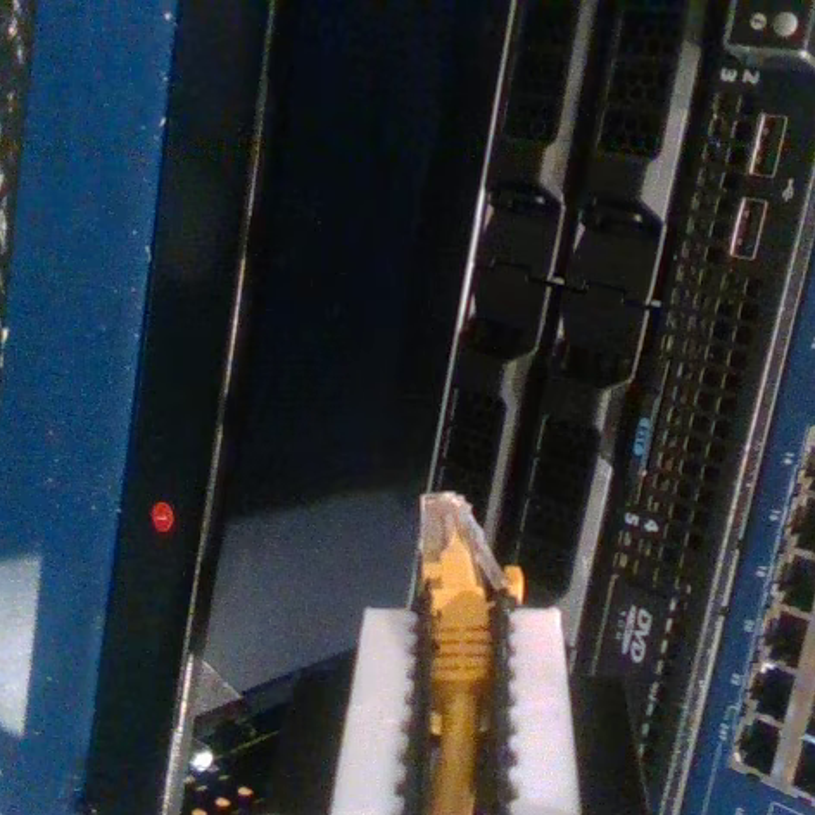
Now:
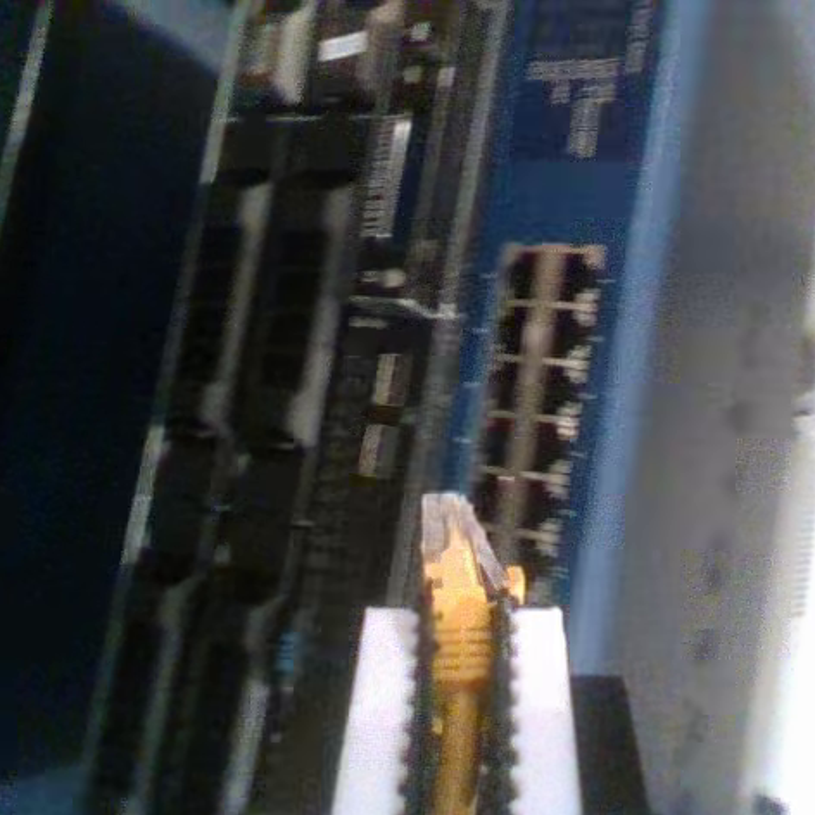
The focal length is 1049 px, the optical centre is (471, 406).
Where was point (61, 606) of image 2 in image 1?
[338, 359]
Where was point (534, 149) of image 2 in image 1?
out of view
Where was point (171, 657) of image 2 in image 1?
[504, 430]
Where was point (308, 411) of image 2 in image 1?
[662, 179]
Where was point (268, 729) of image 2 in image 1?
[609, 510]
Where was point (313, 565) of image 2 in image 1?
[663, 349]
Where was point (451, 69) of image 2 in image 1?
out of view
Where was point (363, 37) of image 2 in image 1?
out of view
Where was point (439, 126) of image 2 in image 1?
out of view
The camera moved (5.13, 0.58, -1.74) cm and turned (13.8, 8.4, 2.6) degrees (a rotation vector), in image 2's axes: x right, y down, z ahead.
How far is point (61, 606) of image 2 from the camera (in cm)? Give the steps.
In image 1: (338, 359)
Lens distortion: small
Without the rotation = (338, 359) rotated by (-13.8, -8.4, -2.6) degrees = (176, 627)
Parallax in x = 176 - 61 = 115 px
Pixels from centre = 176 - 471 = -295 px
Depth = (focal length · move right - pixels from centre · move ahead) / parallax = (1049 · 5.13 - (-295) · (-1.74)) / 115 = (5381.37 - 513.3) / 115 = 4868.07 / 115 = 42.3 cm
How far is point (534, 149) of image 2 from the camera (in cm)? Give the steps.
In image 1: out of view, so can't triangulate
Estimated depth ≈ 28.5 cm
